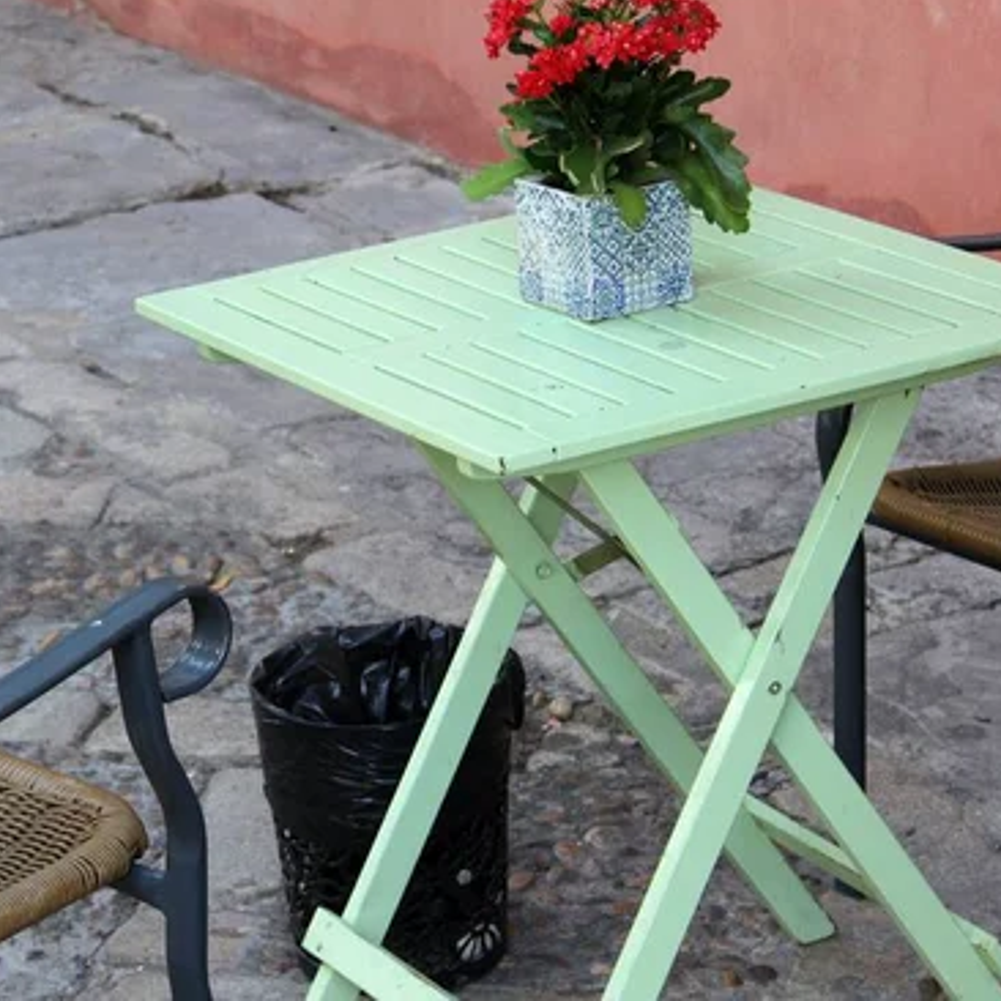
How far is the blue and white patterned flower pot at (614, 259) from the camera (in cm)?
267.6
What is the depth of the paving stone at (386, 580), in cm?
412.1
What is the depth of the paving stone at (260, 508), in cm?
441.0
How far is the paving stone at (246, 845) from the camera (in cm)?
339.0
